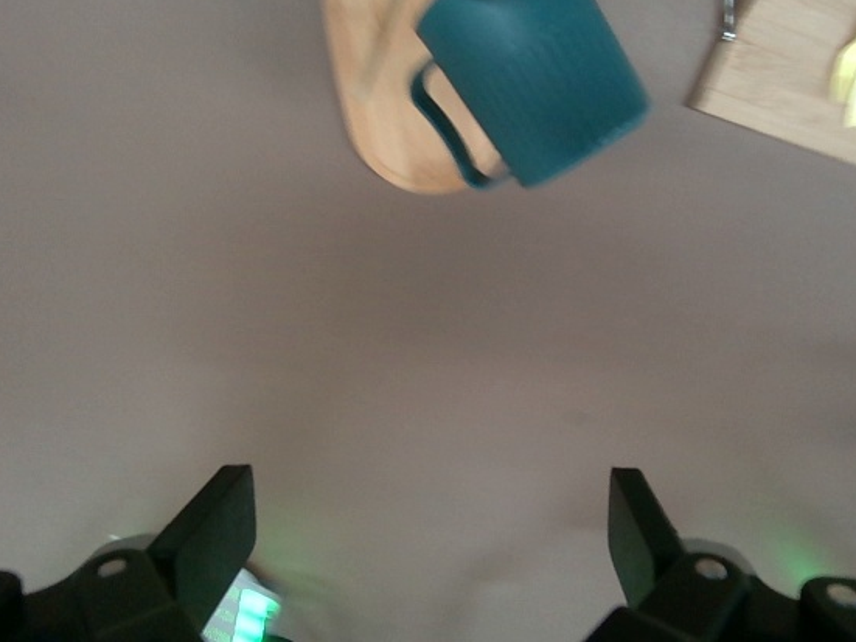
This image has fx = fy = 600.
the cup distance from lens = 26.3 centimeters
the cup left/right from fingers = Right: 3.3 centimeters
